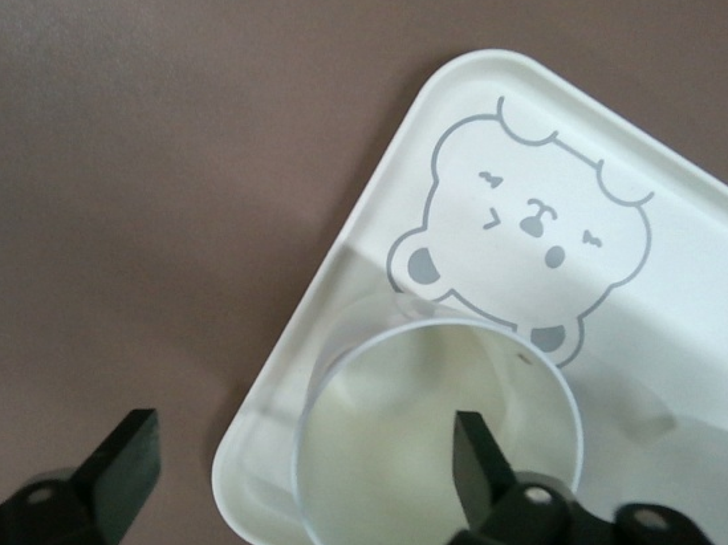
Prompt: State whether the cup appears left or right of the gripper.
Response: Right

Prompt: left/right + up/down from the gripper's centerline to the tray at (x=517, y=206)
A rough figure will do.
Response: 0.08m to the right, 0.07m up

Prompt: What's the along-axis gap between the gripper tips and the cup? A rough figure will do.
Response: 0.05m

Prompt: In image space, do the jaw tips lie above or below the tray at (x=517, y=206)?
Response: Below

